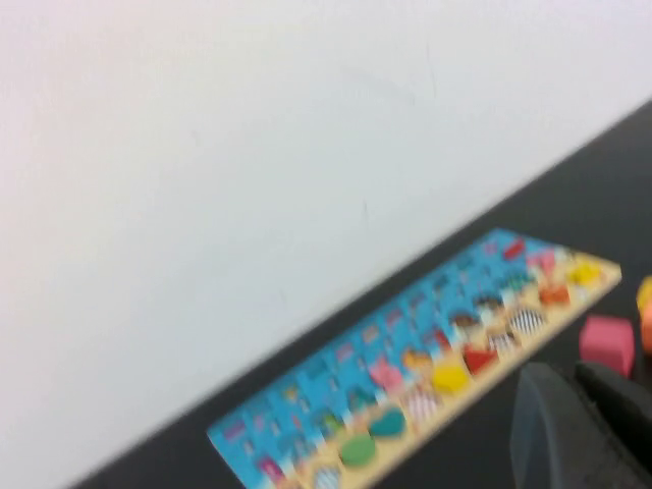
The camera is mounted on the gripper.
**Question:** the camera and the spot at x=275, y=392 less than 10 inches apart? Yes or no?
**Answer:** no

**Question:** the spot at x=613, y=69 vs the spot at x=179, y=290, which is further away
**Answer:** the spot at x=613, y=69

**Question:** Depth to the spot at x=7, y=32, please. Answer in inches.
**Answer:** ~21.4 inches

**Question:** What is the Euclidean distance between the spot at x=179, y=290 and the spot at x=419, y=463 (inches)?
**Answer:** ~12.8 inches

